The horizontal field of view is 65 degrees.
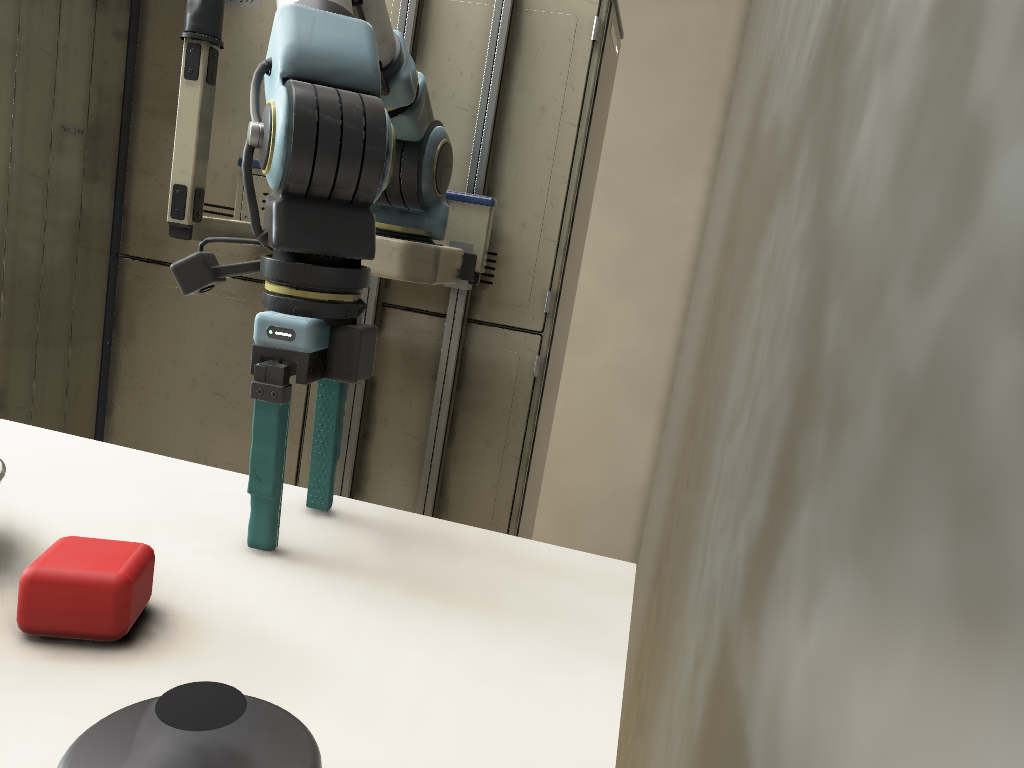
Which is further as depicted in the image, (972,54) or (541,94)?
(541,94)

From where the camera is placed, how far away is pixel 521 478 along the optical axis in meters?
1.277

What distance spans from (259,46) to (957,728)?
132.1cm

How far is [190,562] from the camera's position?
0.482 m

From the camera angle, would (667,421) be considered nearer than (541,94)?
No

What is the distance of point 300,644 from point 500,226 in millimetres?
899

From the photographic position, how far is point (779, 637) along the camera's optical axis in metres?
0.405

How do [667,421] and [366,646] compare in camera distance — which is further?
[667,421]

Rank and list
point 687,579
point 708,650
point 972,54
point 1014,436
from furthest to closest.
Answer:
point 687,579
point 708,650
point 972,54
point 1014,436

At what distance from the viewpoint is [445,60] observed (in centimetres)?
120.7

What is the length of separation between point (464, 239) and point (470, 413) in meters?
0.272

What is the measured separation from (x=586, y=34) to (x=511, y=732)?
1043mm

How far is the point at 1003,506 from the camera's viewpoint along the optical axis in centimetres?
19.5

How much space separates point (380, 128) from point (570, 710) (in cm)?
34.6

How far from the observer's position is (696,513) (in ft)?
3.182

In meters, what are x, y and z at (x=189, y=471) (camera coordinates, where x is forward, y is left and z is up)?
(0.639, 0.255, -0.069)

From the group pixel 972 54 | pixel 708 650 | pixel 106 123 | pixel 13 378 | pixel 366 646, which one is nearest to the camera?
pixel 972 54

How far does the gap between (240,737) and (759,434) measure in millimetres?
443

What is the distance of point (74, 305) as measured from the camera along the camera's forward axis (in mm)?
1270

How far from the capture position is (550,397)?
1378 millimetres

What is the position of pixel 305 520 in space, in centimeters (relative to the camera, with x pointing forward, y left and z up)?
(57.8, 14.8, -9.8)

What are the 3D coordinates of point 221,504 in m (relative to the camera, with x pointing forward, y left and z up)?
(0.581, 0.209, -0.087)

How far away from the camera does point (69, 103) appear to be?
1182mm
